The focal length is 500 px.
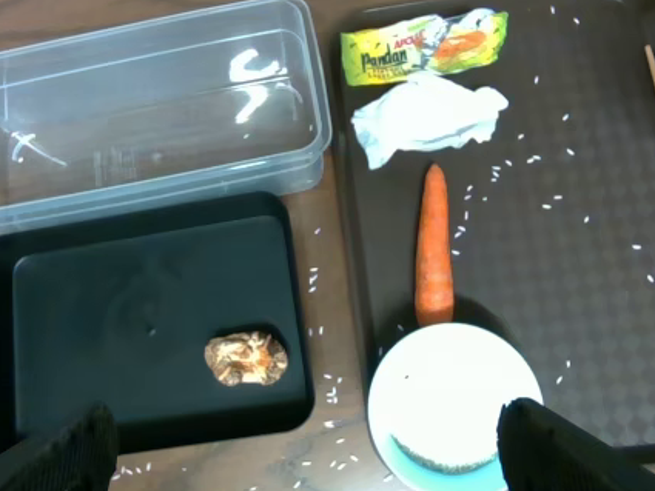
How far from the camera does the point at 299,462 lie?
1.287 ft

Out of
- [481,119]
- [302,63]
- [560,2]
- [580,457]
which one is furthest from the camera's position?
[560,2]

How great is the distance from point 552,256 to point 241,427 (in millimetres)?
288

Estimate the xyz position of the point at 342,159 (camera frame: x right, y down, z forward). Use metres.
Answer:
(0.013, -0.076, 0.441)

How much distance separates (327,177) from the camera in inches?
17.33

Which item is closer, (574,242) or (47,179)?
(574,242)

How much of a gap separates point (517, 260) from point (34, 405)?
0.422 meters

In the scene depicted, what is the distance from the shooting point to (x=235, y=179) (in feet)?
1.205

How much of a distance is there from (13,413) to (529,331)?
1.418 feet

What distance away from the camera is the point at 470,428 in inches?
15.00

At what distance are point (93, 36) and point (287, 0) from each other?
15.2 centimetres

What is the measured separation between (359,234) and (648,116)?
266 mm

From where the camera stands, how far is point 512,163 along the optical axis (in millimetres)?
432

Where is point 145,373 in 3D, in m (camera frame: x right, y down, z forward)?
(-0.153, 0.107, 0.412)

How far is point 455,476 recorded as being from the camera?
37.0 cm

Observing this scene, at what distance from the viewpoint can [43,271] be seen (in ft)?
1.430

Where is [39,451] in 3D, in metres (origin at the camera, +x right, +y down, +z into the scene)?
(-0.041, 0.029, 0.069)

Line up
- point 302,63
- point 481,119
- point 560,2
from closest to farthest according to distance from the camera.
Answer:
point 302,63
point 481,119
point 560,2

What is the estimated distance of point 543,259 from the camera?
41.3 cm

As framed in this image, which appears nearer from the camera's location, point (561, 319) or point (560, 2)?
point (561, 319)

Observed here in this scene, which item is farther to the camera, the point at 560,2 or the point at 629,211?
the point at 560,2

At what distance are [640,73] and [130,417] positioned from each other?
0.526 m

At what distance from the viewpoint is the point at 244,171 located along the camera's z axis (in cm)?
34.8
